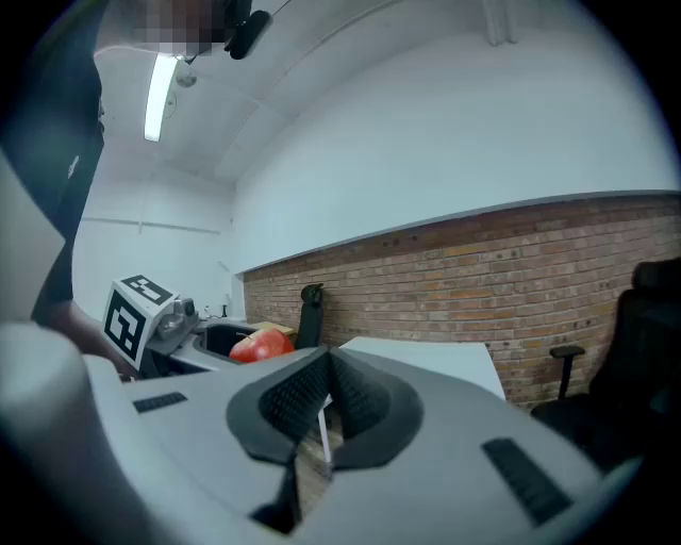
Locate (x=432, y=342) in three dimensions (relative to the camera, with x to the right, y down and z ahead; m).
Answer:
(0.509, 0.397, 0.799)

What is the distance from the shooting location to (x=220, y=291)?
193.0 cm

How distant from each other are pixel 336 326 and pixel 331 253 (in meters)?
0.529

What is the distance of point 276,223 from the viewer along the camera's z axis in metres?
1.302

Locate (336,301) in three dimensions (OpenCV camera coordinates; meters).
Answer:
(-0.040, 0.213, 1.135)

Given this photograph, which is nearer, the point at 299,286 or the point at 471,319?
the point at 471,319

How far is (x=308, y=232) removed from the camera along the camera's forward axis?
1103 mm

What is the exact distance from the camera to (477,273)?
2.268ft

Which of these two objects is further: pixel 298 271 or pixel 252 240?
pixel 252 240

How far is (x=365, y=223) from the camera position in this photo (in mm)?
880

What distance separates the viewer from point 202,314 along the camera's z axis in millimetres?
1703

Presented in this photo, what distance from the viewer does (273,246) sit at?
51.75 inches

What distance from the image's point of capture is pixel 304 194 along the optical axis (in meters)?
1.124

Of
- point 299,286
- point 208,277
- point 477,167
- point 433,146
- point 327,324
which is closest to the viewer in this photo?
point 477,167

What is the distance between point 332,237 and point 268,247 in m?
0.699

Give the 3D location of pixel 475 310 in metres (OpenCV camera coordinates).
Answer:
(0.693, 0.200, 0.691)

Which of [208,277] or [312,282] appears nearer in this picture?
[312,282]

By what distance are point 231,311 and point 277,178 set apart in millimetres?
1867

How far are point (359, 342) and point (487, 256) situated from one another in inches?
34.14

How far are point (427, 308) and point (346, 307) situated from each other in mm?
522

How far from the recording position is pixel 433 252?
814mm

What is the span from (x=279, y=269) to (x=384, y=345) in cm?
113.8

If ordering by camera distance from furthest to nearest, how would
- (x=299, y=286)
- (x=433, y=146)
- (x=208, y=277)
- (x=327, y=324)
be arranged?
(x=208, y=277), (x=299, y=286), (x=327, y=324), (x=433, y=146)
